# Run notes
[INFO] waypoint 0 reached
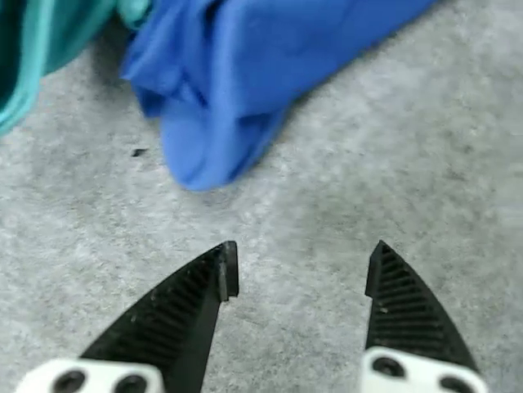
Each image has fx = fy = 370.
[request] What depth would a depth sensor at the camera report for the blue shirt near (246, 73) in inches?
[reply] Roughly 4.9 inches from the viewpoint.
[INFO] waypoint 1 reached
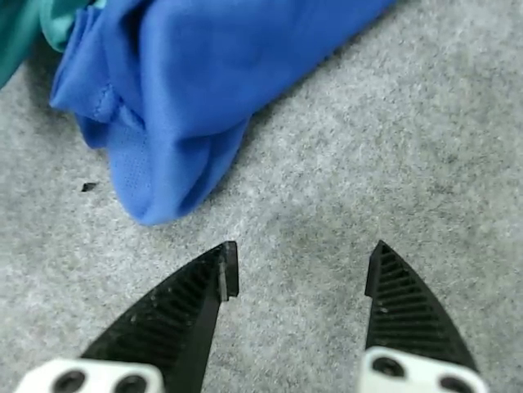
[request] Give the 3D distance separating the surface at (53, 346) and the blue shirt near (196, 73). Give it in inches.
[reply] Roughly 5.3 inches in a straight line.
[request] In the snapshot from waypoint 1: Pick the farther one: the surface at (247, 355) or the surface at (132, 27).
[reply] The surface at (247, 355) is the more distant one.
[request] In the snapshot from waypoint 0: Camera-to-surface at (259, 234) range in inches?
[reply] Around 7.1 inches.
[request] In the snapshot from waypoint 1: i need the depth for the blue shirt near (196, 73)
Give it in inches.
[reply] It's roughly 4.4 inches from the lens.
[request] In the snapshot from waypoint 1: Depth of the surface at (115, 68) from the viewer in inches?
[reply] That's 4.2 inches.
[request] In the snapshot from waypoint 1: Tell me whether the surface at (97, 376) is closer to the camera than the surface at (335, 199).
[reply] Yes
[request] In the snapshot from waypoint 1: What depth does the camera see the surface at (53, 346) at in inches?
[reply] I'd estimate 6.5 inches.
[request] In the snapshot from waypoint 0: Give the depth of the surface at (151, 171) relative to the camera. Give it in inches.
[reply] It's 6.8 inches away.
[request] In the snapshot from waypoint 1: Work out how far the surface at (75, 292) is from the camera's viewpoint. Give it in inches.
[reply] Approximately 6.3 inches.
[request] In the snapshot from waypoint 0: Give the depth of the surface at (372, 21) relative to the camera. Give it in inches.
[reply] 5.5 inches from the camera.
